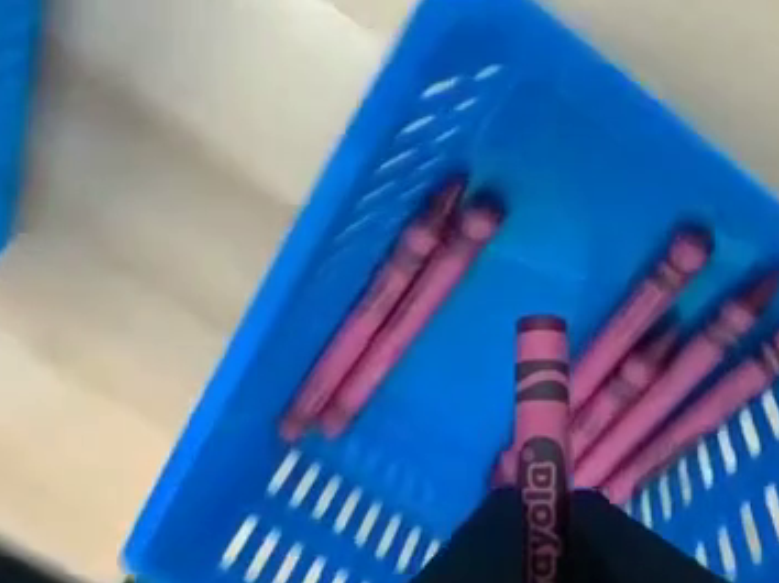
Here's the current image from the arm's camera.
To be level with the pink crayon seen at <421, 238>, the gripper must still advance 64 mm.
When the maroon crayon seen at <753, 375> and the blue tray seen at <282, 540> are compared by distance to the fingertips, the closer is the maroon crayon.
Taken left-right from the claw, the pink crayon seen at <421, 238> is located 24 mm left.
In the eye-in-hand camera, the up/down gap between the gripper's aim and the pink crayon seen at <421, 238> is 33 mm up.
